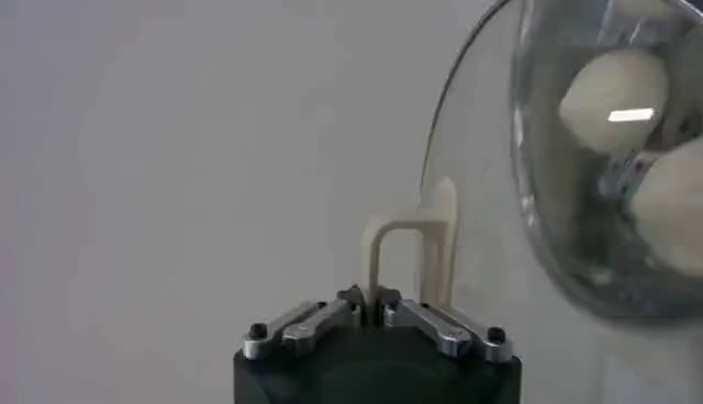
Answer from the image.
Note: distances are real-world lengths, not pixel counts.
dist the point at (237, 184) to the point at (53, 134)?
It's about 0.328 metres.
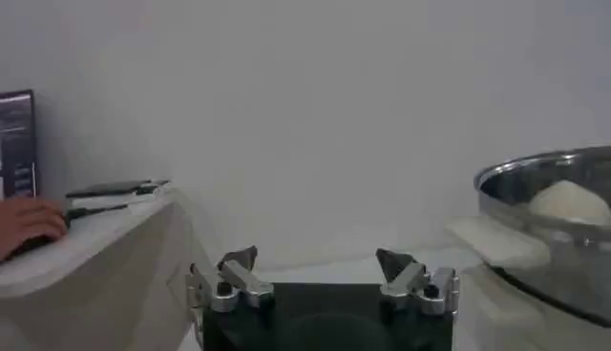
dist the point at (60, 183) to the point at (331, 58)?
It's about 0.643 metres.
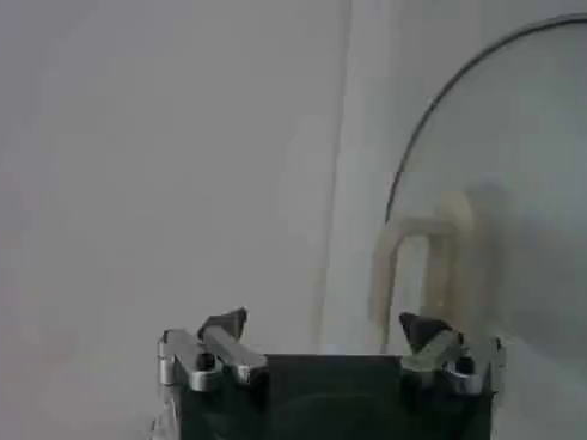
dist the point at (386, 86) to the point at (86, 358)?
It's about 0.517 metres.
